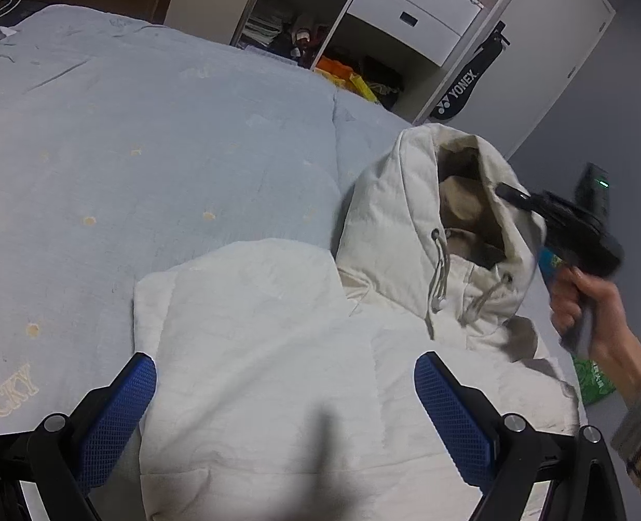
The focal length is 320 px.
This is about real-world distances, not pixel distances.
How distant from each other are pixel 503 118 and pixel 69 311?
7.985 ft

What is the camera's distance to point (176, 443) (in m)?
0.13

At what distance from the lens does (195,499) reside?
0.379 feet

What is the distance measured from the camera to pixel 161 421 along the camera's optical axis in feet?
0.46

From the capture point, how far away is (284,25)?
135.7cm

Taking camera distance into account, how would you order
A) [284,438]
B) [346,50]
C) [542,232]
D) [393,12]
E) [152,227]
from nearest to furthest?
[284,438] → [152,227] → [542,232] → [393,12] → [346,50]

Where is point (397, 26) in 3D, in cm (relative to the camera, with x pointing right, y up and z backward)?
(37.5, 103.6, -110.6)

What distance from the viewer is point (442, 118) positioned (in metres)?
1.81

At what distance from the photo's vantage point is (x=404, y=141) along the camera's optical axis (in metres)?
0.36

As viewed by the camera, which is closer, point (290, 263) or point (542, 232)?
point (290, 263)

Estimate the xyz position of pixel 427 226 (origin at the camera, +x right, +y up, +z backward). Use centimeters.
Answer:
(11.1, 3.5, -31.5)

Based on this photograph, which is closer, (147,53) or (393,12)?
(147,53)

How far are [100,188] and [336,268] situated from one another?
250mm

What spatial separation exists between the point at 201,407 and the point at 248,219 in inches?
8.09

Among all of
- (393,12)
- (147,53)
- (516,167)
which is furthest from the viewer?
(516,167)

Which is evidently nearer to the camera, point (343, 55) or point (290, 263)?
point (290, 263)

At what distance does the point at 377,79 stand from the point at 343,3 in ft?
1.97

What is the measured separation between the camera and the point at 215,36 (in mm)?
1074

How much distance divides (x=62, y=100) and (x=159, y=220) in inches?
11.60

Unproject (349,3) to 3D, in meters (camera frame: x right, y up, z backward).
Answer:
(0.162, 1.108, -1.042)

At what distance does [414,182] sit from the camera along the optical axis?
1.088ft

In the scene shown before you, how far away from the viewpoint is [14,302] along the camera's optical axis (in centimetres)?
15.4

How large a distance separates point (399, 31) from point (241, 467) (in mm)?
1557
